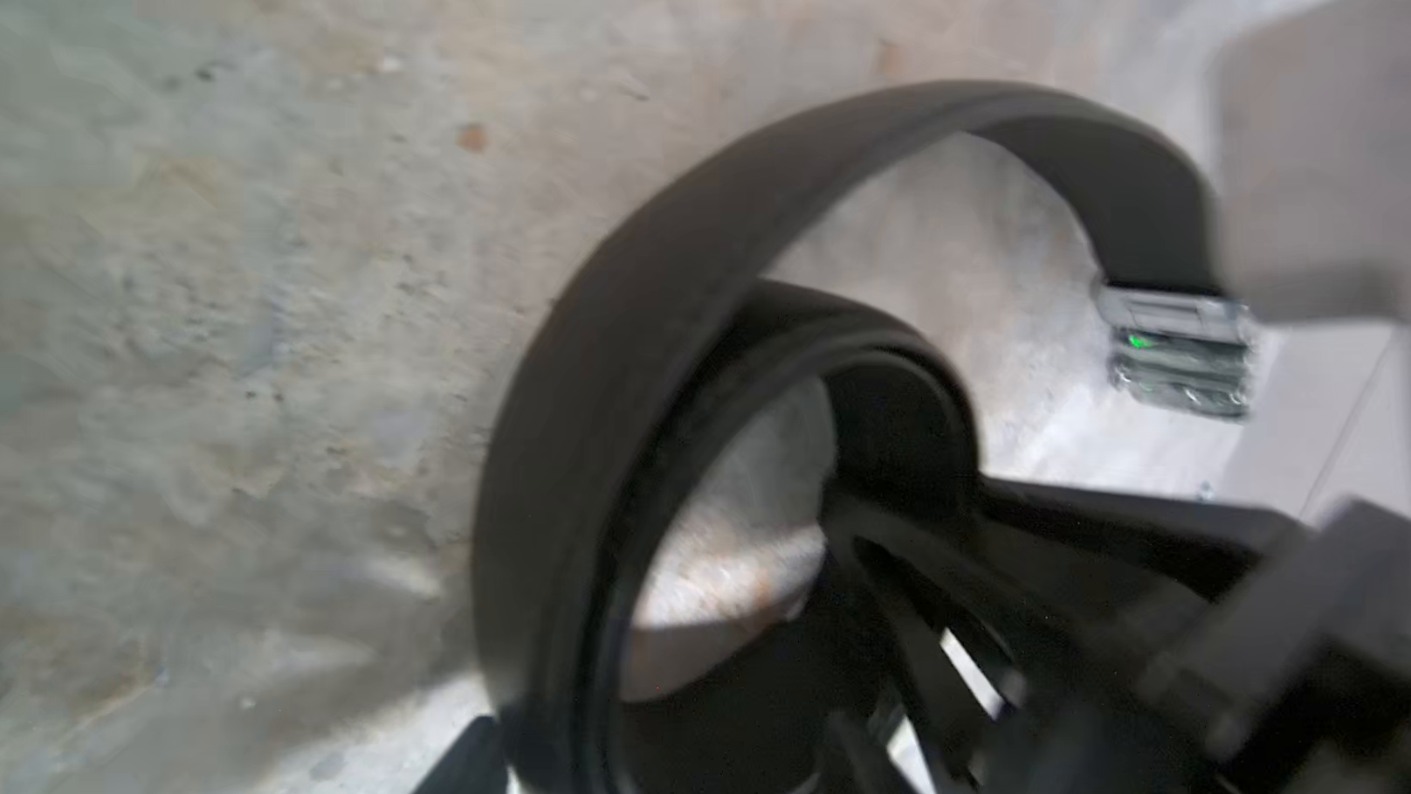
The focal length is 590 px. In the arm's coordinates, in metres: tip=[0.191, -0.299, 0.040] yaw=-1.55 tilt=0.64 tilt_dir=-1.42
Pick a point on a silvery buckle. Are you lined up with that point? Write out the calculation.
Silvery buckle: at (1179, 351)
Spot straight below the gripper: (594, 627)
Gap right in the image ≈ 0.207 m
Gap up in the image ≈ 0.020 m
Image right, in the arm's axes = (cos(yaw), sin(yaw)) = (cos(-1.55), sin(-1.55)) = (0.021, -1.000)
Image up, in the arm's axes = (-sin(yaw), cos(yaw)) = (1.000, 0.021)
Move = gap right × image right + gap up × image up = 0.207 × (0.021, -1.000) + 0.020 × (1.000, 0.021) = (0.024, -0.207) m
Target = tip + move = (0.191, -0.299) + (0.024, -0.207) = (0.215, -0.506) m
Distance to move = √(0.024² + (-0.207)²) = 0.208 m
Lined up (within 0.02 m)? 0.208 ≥ 0.02, so no
